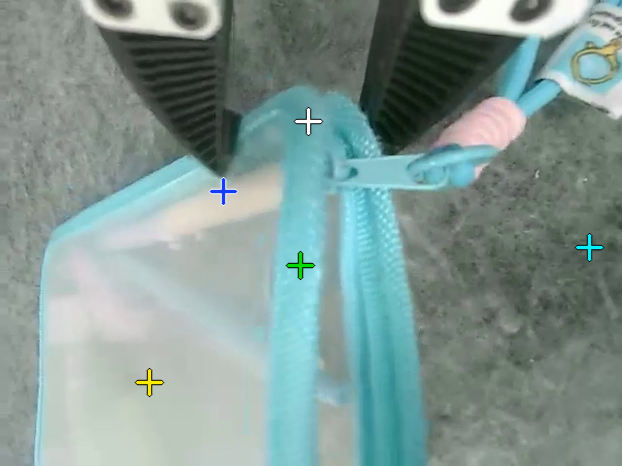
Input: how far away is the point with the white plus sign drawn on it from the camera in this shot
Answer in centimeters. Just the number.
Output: 11.8
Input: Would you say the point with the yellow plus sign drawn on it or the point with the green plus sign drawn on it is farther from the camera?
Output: point with the yellow plus sign drawn on it
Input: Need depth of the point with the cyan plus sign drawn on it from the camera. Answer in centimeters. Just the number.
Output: 14.5
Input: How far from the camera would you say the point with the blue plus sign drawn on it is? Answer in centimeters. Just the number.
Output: 16.9
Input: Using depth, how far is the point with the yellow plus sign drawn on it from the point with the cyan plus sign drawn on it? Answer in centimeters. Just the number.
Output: 18.9
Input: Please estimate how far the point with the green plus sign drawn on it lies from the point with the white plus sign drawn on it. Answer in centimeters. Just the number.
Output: 3.9
